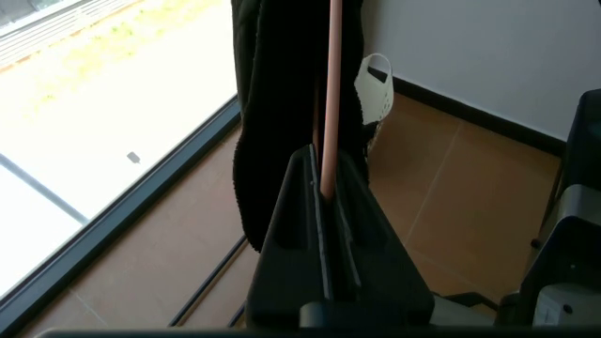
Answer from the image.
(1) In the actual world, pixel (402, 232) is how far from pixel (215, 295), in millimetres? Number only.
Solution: 758
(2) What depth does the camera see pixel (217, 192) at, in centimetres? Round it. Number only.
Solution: 135
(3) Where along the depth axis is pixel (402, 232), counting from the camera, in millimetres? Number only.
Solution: 1216
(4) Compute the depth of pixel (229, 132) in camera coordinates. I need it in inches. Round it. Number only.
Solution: 61
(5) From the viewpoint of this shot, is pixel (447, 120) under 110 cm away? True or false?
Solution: false
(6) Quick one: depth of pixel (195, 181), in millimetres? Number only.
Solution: 1385
